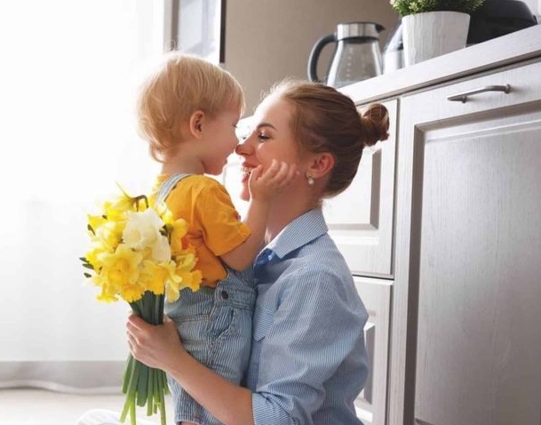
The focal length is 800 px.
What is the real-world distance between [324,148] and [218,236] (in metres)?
0.27

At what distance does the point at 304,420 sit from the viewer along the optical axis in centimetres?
120

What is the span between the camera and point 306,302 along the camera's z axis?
4.03 feet

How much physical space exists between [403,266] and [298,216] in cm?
34

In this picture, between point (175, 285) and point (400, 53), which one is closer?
point (175, 285)

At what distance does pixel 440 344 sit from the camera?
1596 millimetres

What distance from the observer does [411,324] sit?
1.69m

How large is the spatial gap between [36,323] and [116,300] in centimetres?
210

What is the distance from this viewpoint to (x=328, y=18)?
2.73m

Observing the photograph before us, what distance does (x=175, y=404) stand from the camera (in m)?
1.37

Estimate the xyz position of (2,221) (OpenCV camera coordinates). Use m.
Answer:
(-1.06, 0.04, 3.17)

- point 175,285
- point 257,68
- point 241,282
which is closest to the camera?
point 175,285

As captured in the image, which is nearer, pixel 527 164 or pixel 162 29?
pixel 527 164

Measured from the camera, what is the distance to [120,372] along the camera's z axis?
3273 mm

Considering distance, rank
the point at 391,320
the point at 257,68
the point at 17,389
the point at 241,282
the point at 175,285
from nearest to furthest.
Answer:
the point at 175,285 → the point at 241,282 → the point at 391,320 → the point at 257,68 → the point at 17,389

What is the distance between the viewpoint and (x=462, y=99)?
1.54 m

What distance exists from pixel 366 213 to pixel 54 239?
173 centimetres

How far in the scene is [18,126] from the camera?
3176 mm

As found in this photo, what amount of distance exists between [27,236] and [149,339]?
2038 millimetres

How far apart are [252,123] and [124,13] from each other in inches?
75.2

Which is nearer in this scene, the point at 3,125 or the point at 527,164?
the point at 527,164

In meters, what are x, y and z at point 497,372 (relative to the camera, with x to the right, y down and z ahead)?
(0.41, 0.29, 1.45)

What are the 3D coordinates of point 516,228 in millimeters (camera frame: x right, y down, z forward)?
(433, 29, 1407)
